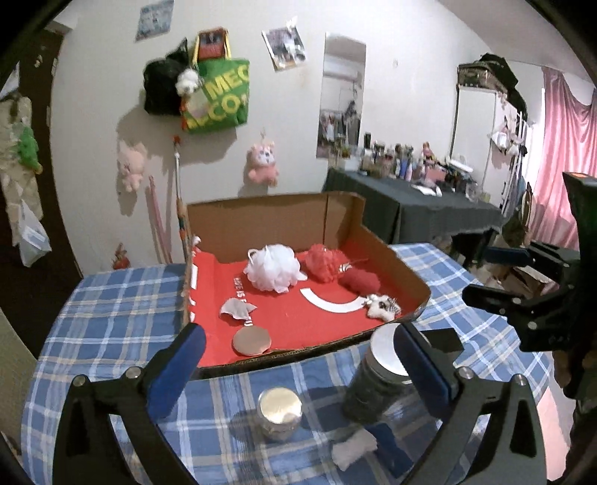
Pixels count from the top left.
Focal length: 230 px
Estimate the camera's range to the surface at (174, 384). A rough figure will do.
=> 3 inches
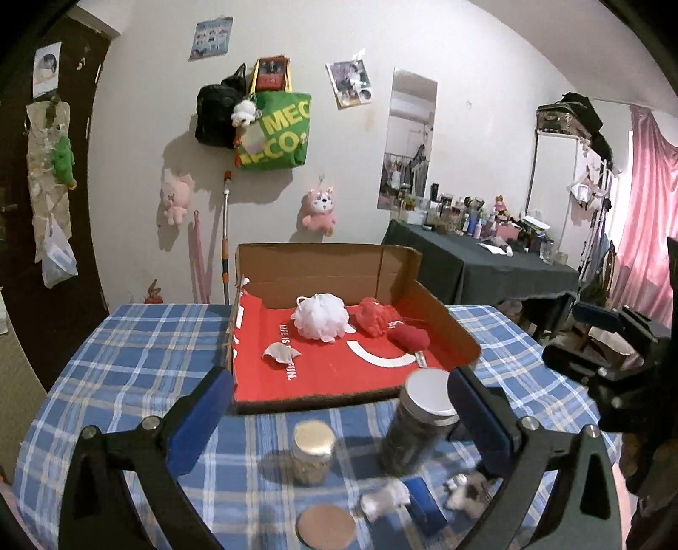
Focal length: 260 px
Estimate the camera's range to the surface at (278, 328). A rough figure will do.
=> 18 inches
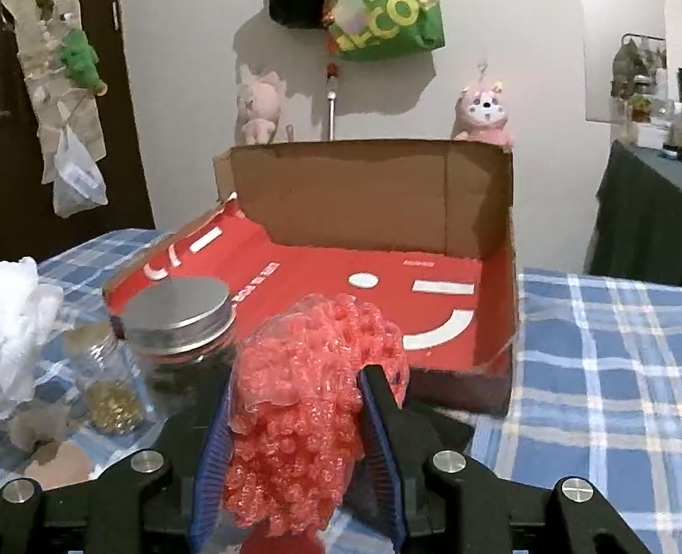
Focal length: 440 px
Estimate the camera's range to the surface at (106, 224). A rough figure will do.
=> 63 inches
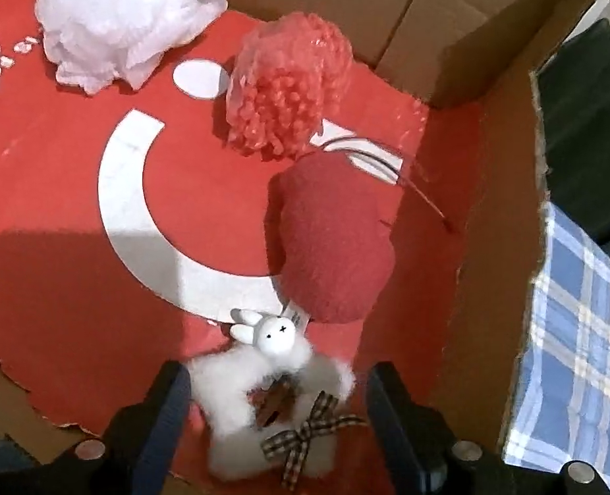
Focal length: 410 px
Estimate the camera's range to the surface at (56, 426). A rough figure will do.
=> 4 inches
